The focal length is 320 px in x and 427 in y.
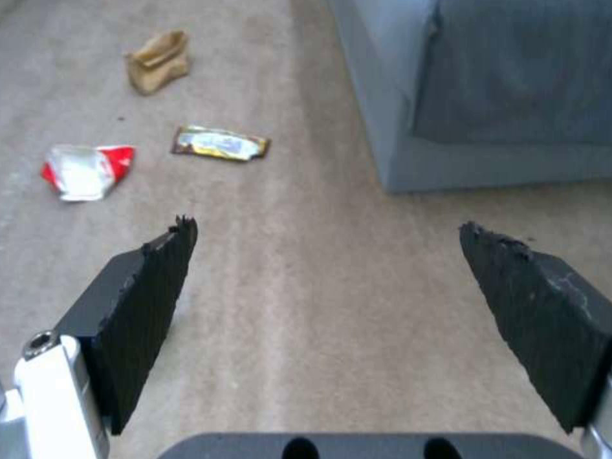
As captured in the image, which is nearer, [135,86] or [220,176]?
[220,176]

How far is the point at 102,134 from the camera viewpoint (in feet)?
2.354

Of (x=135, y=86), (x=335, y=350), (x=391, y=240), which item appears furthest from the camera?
(x=135, y=86)

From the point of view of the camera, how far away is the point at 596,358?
0.232 ft

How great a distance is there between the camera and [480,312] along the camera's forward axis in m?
0.484

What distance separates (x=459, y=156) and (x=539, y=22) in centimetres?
19.3

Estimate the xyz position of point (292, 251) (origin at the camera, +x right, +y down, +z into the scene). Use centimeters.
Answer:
(-2.3, 2.9, 54.6)

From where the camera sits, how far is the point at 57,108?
2.521 ft

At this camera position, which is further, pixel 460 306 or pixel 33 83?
pixel 33 83

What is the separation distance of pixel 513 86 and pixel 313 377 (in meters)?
0.402

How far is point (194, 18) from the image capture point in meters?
1.033

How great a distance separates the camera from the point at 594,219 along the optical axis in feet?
1.895

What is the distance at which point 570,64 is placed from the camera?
41.3cm

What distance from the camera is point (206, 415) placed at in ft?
1.337

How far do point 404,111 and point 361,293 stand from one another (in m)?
0.223

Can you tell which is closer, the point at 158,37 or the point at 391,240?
the point at 391,240

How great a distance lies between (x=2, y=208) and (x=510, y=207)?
968 millimetres

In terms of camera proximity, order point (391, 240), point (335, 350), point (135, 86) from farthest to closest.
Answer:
1. point (135, 86)
2. point (391, 240)
3. point (335, 350)

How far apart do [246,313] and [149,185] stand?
312 millimetres

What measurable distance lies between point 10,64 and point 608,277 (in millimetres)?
1427

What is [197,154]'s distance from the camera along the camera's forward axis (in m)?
0.671

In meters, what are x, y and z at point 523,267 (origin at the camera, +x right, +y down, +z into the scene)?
(0.063, 0.008, 0.091)

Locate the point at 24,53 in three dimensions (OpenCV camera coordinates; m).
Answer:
(-0.820, -0.385, 0.909)
